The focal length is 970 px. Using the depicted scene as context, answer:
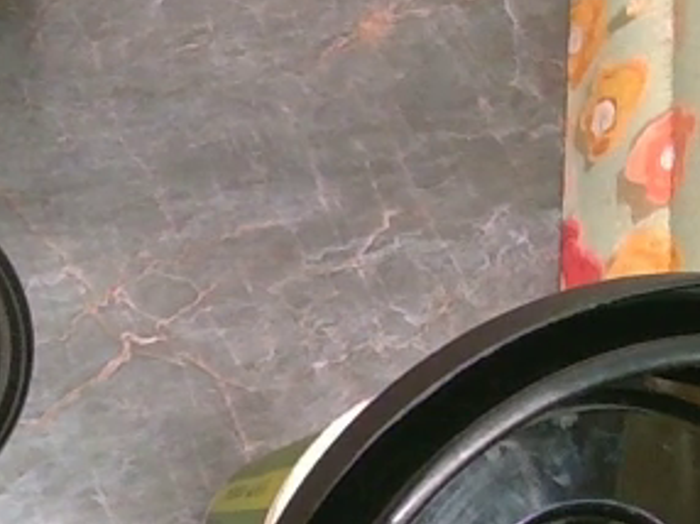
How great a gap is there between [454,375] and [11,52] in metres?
0.270

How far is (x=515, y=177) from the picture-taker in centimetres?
38.2

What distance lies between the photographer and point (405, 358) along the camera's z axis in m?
0.346

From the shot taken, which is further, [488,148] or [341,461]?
[488,148]

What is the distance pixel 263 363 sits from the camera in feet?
1.063

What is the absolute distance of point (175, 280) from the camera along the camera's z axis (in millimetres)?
318

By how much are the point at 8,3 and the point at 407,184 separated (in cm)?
15.2

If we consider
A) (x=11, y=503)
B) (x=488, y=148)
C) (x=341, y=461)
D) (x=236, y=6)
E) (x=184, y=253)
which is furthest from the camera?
(x=488, y=148)

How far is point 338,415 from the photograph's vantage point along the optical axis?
33.1cm

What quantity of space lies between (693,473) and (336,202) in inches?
9.54

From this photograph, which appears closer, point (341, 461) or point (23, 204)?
point (341, 461)

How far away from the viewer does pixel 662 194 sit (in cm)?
33.6

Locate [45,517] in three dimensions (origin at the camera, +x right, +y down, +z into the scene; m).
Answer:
(-0.094, 0.079, 0.284)

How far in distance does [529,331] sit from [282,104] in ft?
0.895

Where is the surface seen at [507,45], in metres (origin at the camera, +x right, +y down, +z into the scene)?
(0.061, -0.084, 0.395)

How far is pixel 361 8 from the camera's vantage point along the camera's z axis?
0.370 m

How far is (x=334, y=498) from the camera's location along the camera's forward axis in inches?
3.16
